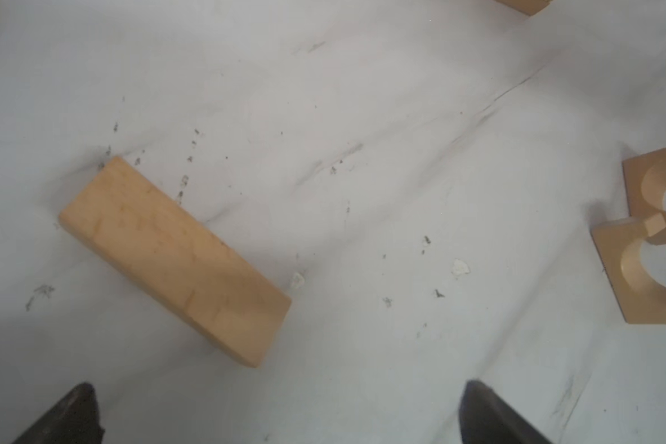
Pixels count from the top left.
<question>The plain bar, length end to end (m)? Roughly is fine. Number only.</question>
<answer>0.07</answer>
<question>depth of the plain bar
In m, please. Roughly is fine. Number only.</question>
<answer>0.12</answer>
